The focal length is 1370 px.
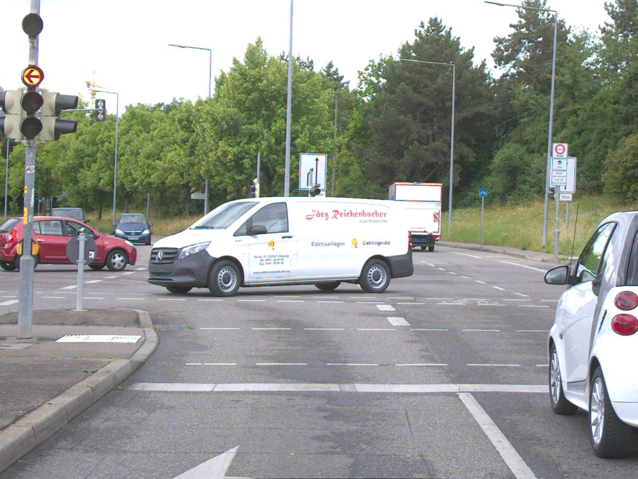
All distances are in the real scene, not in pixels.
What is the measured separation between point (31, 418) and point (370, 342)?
7541 mm

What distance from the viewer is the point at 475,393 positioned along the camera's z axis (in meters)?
11.6

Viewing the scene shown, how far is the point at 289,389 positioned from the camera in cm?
1181

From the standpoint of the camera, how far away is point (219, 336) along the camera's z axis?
1680 centimetres

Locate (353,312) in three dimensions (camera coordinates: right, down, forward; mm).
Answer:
(538, 1119, 21140)

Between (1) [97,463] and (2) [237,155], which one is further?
(2) [237,155]

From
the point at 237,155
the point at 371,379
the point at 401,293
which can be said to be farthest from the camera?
the point at 237,155

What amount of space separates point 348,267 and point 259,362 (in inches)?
492

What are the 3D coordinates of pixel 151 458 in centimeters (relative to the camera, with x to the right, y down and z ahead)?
(-103, 134, 845)

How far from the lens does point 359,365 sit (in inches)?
535

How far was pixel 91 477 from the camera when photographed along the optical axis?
7869 millimetres

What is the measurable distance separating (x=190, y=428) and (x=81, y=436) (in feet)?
2.73

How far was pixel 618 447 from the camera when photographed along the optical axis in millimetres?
8118

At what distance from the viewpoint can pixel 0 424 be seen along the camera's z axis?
879 centimetres

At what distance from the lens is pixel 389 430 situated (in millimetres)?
9654

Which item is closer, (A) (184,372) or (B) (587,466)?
(B) (587,466)

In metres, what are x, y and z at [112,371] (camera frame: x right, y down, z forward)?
(-1.81, 1.15, 11.99)

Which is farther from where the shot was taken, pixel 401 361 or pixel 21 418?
pixel 401 361

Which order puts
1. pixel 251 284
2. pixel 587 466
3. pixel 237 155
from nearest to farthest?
pixel 587 466, pixel 251 284, pixel 237 155

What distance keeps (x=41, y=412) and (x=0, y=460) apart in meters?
1.60

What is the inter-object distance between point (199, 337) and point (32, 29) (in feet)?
14.0

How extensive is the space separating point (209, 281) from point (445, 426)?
15.4 meters

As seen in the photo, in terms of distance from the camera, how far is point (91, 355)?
1407cm
